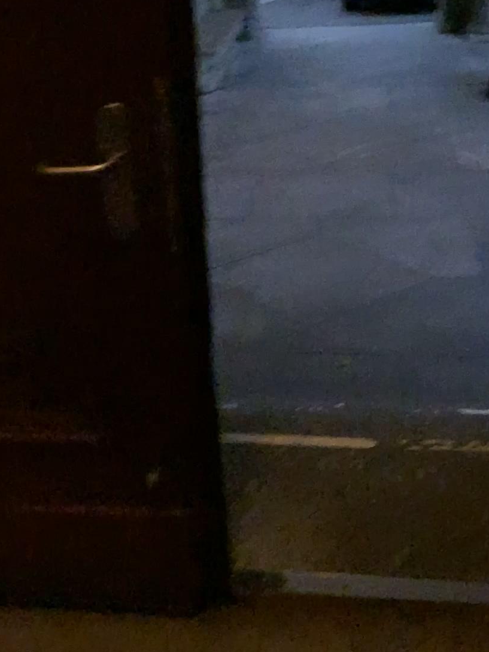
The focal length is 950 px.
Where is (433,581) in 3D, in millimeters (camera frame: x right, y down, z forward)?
(418, 564, 2108)

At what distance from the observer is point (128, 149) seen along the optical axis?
1632 millimetres

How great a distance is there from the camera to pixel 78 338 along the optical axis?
182 centimetres

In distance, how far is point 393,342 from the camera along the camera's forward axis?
189 inches

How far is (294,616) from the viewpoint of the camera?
208 cm

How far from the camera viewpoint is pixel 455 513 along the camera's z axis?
232 cm

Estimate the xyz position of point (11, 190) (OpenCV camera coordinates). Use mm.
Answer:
(-417, -243, 1697)

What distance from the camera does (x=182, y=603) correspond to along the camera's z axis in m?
2.08

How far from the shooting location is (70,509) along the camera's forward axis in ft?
6.52

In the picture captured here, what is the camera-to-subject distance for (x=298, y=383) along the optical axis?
178 inches

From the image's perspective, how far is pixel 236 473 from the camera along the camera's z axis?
99.8 inches

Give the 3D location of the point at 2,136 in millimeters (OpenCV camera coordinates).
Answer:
(-422, -330, 1653)
